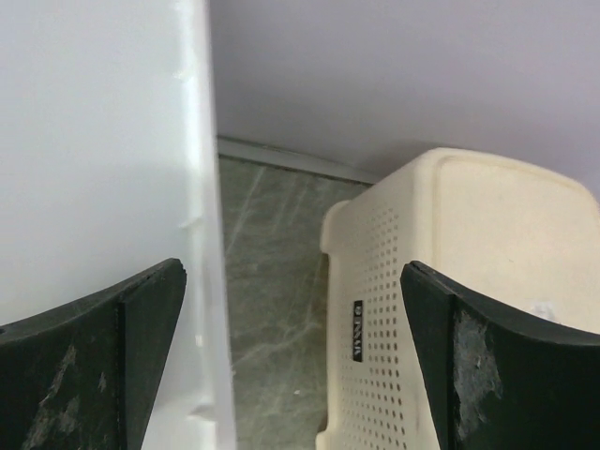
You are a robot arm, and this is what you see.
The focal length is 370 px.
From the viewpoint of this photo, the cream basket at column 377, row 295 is 32.8cm away.
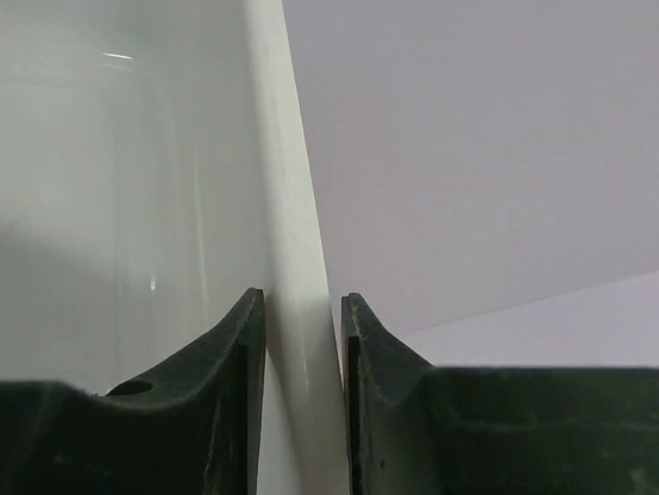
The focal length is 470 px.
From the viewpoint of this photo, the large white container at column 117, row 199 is 24.6cm away.
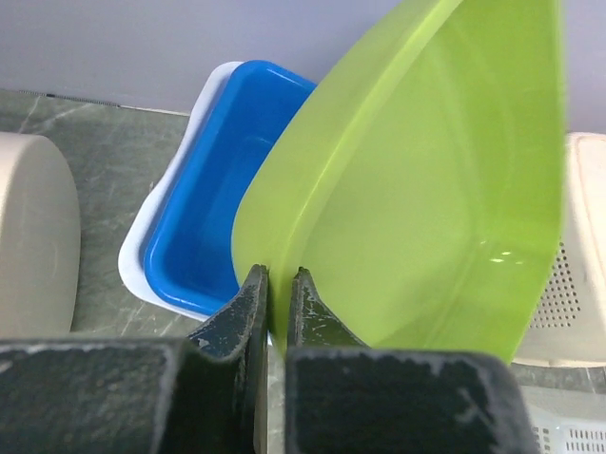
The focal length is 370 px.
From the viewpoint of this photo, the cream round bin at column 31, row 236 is 30.7cm away.
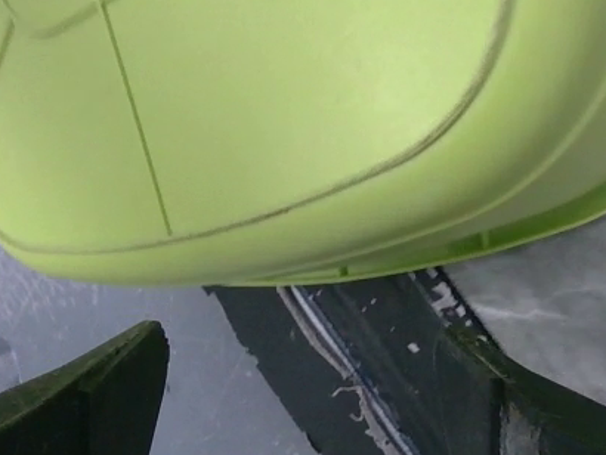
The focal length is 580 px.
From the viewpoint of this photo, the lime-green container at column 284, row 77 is 12.8cm away.
